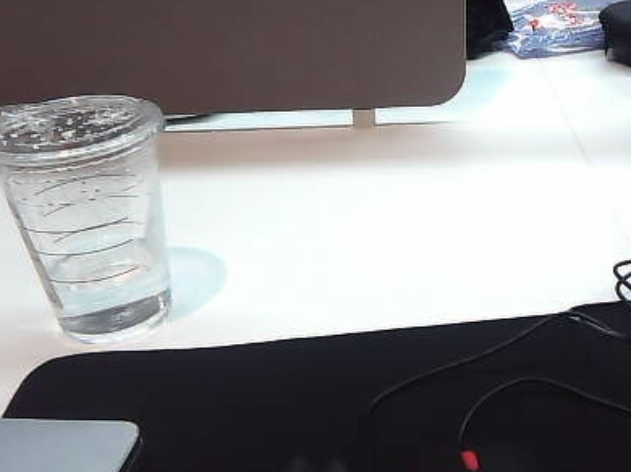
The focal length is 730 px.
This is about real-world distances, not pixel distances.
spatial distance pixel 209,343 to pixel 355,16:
35.9 cm
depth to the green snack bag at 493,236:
not in this picture
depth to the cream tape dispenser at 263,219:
not found
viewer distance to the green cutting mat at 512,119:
green cutting mat not found
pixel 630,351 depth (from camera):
37.0 cm
